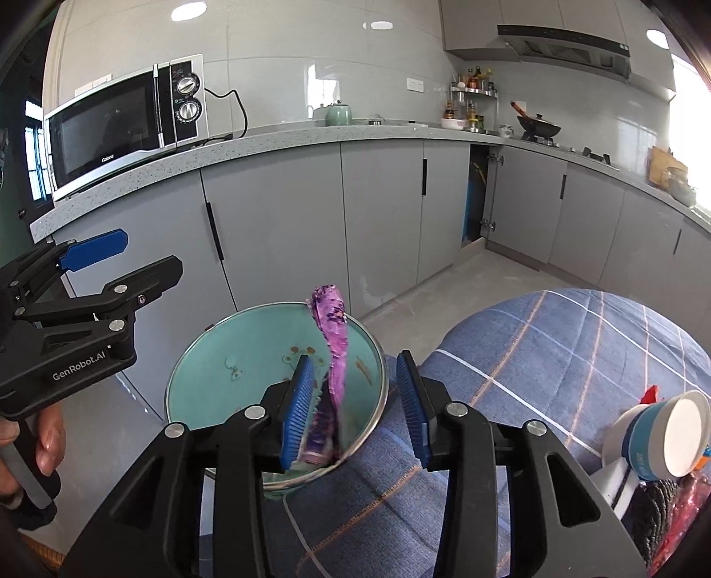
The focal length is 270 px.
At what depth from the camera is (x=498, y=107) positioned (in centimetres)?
158.6

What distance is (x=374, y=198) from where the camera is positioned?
2.864 ft

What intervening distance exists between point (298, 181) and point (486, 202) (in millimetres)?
1423

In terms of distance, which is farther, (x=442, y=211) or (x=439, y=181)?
(x=442, y=211)

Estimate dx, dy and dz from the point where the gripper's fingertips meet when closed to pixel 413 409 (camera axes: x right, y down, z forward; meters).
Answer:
(0.020, 0.003, -0.045)

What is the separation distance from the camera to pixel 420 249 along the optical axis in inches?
46.42

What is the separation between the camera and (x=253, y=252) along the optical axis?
680mm

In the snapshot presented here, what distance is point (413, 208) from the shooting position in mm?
1029

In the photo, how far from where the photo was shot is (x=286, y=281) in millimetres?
794

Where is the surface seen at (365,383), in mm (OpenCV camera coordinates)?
(16, 103, 298)

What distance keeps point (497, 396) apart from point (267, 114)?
1.315 m

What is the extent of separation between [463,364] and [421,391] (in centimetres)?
14.7

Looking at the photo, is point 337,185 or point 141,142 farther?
point 337,185

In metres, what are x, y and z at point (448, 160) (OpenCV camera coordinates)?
(0.419, -0.568, 1.042)

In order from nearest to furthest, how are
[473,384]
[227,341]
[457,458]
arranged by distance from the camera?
1. [457,458]
2. [473,384]
3. [227,341]

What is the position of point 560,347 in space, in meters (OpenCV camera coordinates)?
(0.211, 0.056, 0.215)

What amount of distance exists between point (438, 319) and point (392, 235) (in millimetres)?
449

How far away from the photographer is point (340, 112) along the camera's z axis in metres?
1.118

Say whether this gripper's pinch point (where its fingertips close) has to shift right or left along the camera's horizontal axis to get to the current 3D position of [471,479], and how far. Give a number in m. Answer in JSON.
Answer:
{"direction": "right", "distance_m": 0.027}

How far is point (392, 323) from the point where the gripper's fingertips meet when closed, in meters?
1.066

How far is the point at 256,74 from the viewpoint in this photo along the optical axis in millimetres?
873

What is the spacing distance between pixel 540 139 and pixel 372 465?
6.449ft

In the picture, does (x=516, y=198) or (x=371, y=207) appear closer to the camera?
(x=371, y=207)

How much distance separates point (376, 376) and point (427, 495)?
0.138 meters

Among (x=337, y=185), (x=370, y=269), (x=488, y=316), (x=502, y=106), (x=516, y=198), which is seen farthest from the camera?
(x=502, y=106)

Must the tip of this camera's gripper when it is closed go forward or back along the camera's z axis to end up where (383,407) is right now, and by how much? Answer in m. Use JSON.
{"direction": "forward", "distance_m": 0.073}

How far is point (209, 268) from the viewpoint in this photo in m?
0.616
